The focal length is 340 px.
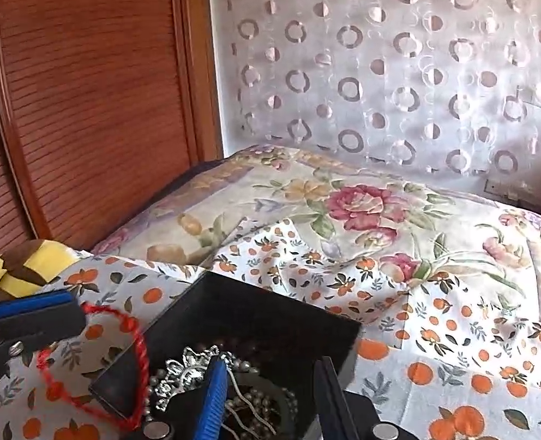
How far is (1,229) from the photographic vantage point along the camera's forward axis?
0.673 meters

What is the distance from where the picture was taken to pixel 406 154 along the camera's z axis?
6.108 ft

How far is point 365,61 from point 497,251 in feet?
4.433

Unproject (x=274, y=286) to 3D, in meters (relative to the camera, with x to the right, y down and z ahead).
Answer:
(0.007, 0.136, 0.684)

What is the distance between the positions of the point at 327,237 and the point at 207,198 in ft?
1.244

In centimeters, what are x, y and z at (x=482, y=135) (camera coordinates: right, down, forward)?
(117.0, -53.0, 158.2)

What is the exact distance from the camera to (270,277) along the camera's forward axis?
708mm

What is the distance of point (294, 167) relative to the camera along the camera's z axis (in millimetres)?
1285

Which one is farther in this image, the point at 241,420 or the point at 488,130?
the point at 488,130

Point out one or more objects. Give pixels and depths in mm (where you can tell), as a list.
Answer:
- bracelet (139, 339)
- box (272, 297): 226 mm
- orange-print bedspread (518, 435): 154 mm

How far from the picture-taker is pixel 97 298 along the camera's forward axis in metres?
0.320

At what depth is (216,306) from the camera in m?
0.251

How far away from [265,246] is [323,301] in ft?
0.696

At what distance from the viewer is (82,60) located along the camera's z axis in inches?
30.68

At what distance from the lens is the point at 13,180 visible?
0.688 m

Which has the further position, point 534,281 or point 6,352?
point 534,281

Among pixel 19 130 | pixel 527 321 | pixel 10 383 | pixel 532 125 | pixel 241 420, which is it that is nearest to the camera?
pixel 241 420

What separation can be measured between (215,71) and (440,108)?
1.433 metres
